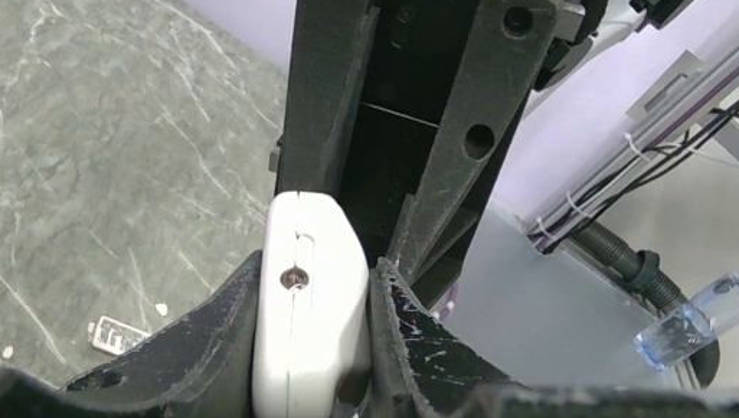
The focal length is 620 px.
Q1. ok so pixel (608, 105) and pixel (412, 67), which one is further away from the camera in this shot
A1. pixel (608, 105)

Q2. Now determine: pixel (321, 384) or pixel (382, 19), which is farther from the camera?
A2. pixel (382, 19)

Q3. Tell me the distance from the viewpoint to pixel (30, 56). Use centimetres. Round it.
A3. 54 centimeters

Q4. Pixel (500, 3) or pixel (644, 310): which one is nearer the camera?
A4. pixel (500, 3)

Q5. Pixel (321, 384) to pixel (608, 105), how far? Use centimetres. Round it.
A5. 80 centimeters

